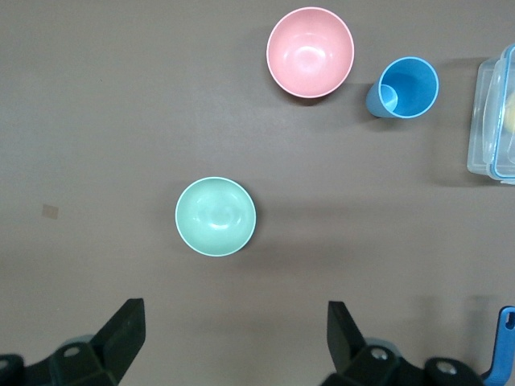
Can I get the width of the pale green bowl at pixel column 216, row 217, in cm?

From the image, the width of the pale green bowl at pixel column 216, row 217 is estimated at 14 cm.

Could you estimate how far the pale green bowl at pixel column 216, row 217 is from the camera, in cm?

Relative to the camera, the pale green bowl at pixel column 216, row 217 sits at a depth of 57 cm.

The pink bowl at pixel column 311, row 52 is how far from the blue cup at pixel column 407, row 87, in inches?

In the real scene, the blue cup at pixel column 407, row 87 and the pink bowl at pixel column 311, row 52 are separated by 6 in, point to point.

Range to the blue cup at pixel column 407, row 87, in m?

The distance from the camera to the blue cup at pixel column 407, row 87 is 0.49 m.

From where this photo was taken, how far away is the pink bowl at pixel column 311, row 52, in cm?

The pink bowl at pixel column 311, row 52 has a depth from the camera of 51 cm.

